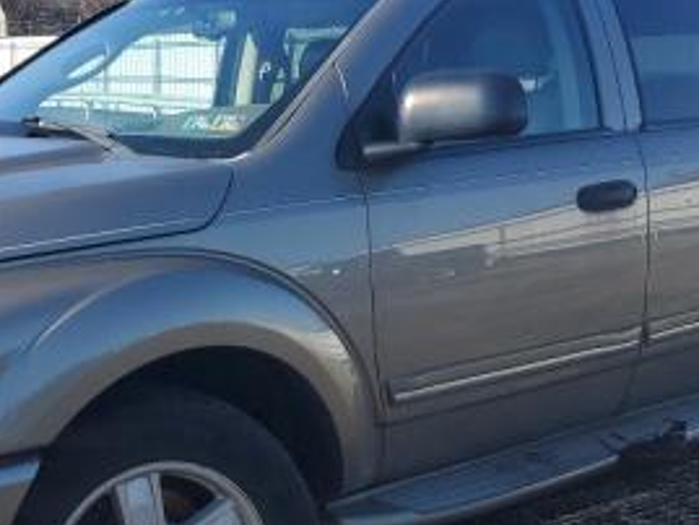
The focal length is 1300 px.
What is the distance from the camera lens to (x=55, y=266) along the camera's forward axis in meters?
2.84

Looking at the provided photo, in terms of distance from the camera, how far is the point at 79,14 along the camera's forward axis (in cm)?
7107

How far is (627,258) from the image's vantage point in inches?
164

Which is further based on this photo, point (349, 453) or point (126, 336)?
point (349, 453)

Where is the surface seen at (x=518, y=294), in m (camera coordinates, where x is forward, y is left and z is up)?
(3.80, -0.48, -0.10)

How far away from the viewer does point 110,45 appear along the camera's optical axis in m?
4.21

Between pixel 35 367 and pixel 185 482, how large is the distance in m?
0.57

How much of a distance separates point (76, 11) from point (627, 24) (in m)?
72.0

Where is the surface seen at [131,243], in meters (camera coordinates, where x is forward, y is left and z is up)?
(2.98, 0.50, 0.05)

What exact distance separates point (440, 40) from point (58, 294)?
1.56 m

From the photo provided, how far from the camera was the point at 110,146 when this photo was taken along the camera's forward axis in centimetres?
349

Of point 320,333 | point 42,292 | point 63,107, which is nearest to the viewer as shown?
point 42,292

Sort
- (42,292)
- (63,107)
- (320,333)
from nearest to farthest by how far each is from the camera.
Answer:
(42,292) → (320,333) → (63,107)

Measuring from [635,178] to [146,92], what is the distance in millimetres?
1562

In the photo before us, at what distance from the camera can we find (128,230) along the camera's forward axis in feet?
9.81

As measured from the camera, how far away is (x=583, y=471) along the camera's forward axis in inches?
156

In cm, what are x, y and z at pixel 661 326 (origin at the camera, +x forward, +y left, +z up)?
(439, -101, -21)

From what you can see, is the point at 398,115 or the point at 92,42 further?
the point at 92,42

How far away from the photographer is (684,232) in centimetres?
443

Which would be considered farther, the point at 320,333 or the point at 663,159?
the point at 663,159

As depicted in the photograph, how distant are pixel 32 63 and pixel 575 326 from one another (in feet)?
6.76

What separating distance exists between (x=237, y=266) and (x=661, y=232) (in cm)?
174

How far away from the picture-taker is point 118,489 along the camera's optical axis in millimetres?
2918
